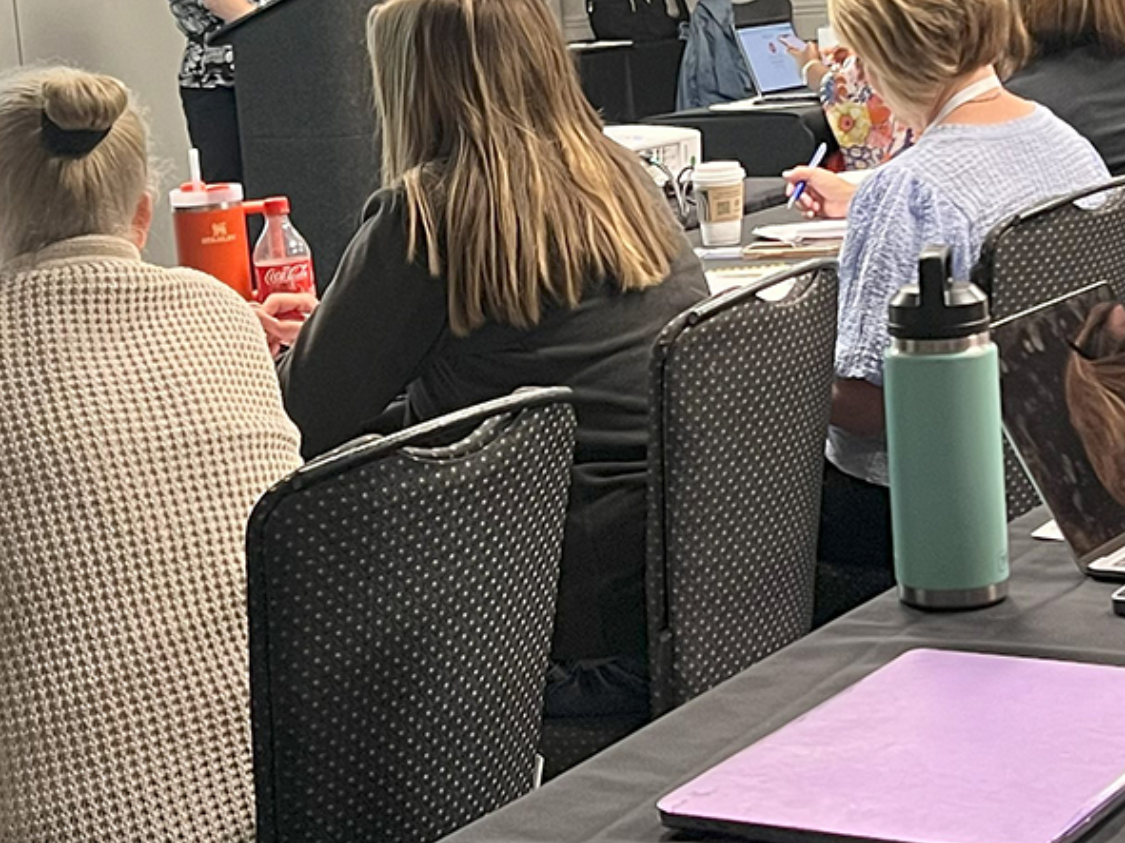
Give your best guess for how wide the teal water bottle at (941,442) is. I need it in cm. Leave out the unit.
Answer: 6.3
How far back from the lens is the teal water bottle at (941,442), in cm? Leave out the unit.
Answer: 215.4
